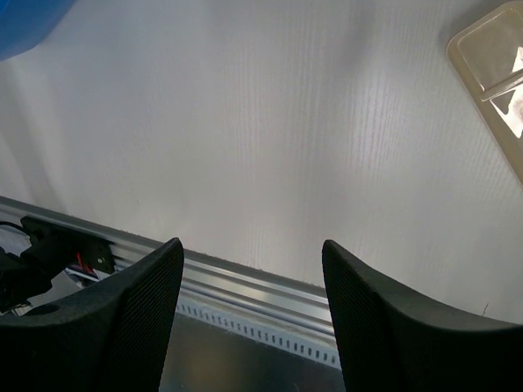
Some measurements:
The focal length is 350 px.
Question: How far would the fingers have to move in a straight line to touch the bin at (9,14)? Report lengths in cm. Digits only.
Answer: 27.8

